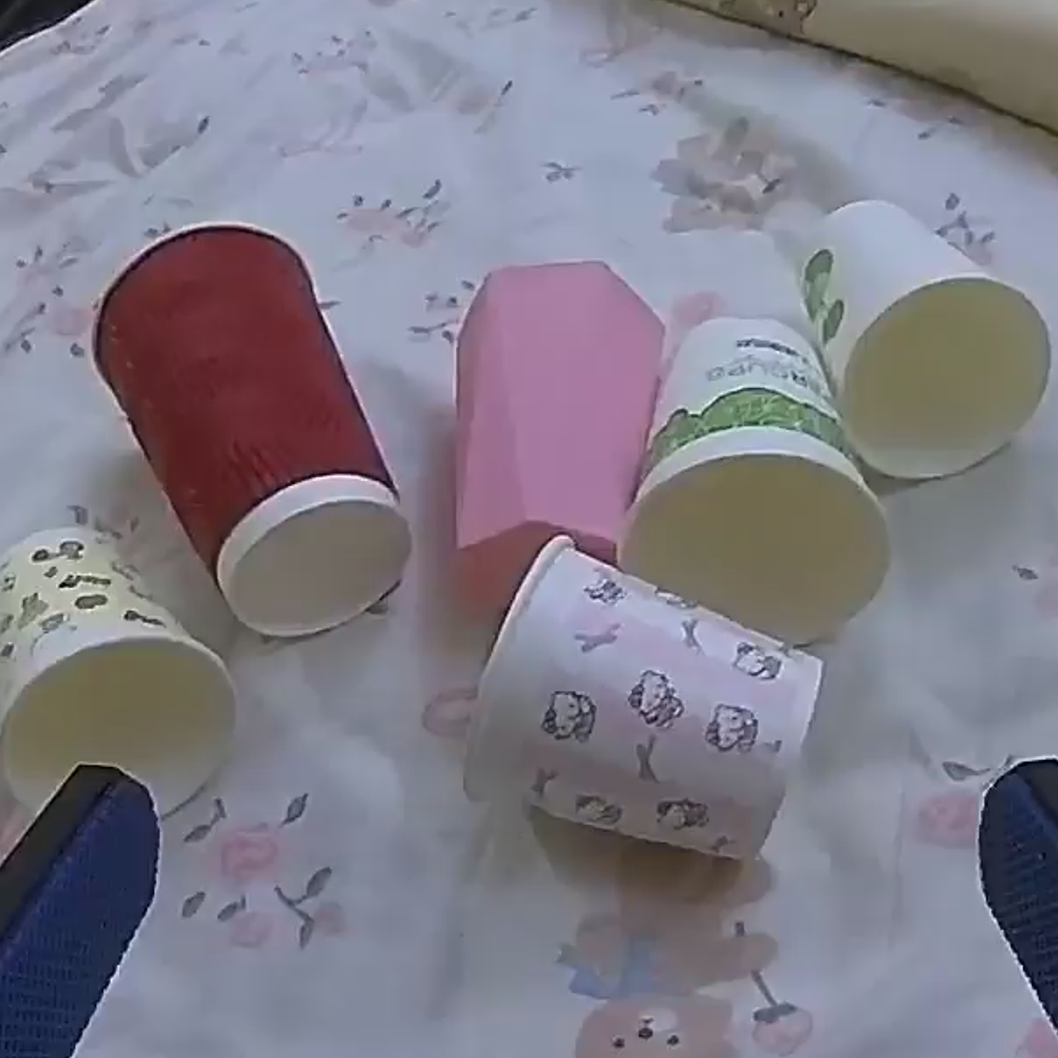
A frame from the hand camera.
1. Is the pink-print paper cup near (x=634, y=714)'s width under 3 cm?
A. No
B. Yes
A
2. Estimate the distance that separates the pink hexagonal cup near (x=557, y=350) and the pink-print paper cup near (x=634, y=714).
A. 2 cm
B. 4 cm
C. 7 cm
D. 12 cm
D
